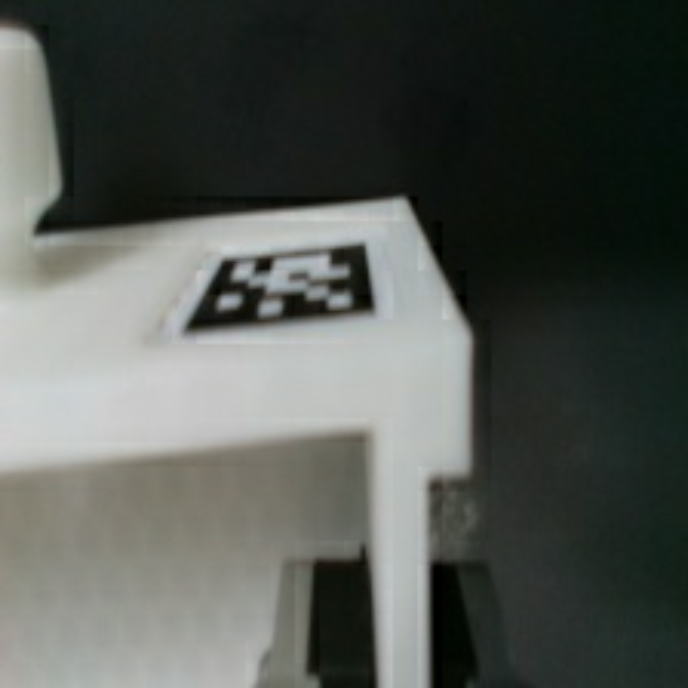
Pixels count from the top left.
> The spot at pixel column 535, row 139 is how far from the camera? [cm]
Somewhere near 8.4 cm.
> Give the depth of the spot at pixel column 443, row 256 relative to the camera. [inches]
The spot at pixel column 443, row 256 sits about 3.5 in away.
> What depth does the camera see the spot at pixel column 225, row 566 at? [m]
0.087 m.
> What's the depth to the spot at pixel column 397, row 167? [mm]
Around 85 mm.
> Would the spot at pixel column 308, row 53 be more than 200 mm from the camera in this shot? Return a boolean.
false
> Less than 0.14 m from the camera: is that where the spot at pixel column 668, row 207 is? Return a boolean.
true
